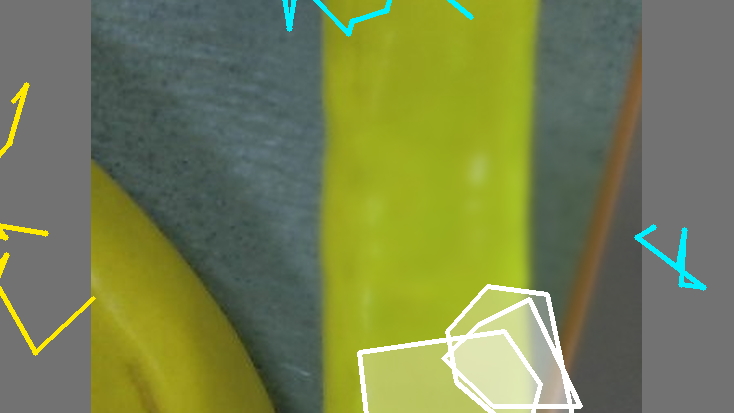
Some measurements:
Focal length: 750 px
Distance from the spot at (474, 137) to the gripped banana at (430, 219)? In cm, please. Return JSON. {"value_cm": 1.5}
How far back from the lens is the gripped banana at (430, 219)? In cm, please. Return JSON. {"value_cm": 11.9}
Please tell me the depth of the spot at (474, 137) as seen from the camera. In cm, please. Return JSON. {"value_cm": 11.8}
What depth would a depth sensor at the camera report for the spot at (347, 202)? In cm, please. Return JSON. {"value_cm": 12.2}
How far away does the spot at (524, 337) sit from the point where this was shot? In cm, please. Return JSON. {"value_cm": 12.5}
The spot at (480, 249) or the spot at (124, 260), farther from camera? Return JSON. {"value": "spot at (124, 260)"}
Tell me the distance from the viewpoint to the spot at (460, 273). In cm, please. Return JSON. {"value_cm": 12.0}
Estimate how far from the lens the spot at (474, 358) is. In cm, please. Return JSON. {"value_cm": 12.1}
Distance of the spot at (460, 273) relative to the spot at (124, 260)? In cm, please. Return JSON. {"value_cm": 7.5}
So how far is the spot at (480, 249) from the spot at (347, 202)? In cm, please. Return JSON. {"value_cm": 2.3}
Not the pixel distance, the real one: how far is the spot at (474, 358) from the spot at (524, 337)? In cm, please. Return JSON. {"value_cm": 1.0}
